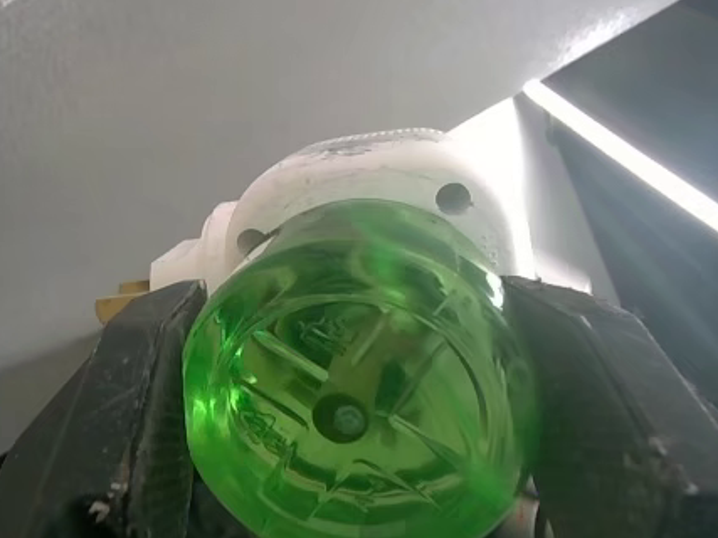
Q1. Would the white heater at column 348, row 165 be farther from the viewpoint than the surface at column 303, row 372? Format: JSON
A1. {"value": true}

